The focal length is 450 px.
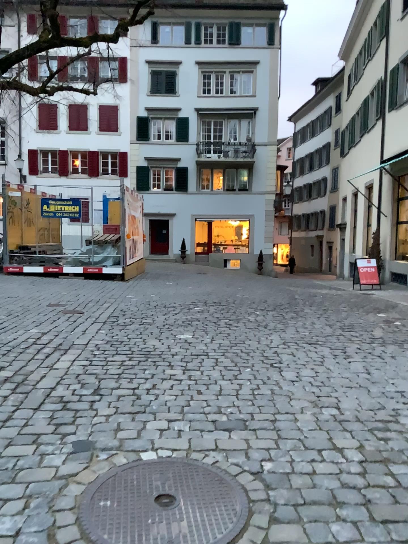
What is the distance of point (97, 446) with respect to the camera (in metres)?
2.55

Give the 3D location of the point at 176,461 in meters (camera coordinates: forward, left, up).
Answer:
(2.40, 0.14, -1.04)

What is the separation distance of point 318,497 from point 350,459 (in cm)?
47

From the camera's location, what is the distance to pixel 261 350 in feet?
15.8

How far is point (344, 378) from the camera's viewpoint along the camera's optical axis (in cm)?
394

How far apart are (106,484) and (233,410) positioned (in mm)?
1190

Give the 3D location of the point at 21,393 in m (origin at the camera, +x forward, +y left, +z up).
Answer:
(3.37, 1.36, -0.95)

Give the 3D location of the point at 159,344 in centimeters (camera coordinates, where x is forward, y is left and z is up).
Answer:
(495, 48, -86)

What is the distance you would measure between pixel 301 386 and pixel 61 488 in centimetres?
215

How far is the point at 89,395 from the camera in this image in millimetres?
3357

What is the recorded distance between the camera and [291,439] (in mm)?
2703

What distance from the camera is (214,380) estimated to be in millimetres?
3807

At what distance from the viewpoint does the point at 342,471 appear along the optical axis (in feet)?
7.70

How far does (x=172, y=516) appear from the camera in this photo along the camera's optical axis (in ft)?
6.37

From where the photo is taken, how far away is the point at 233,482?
7.23ft

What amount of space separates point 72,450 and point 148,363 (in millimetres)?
1753
